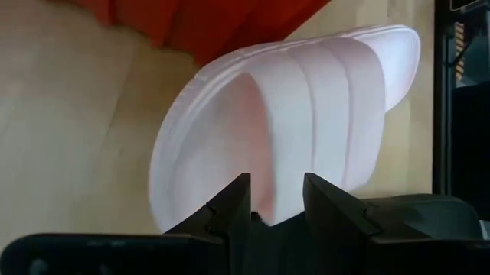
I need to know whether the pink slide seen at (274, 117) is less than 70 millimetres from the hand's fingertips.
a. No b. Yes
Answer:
b. Yes
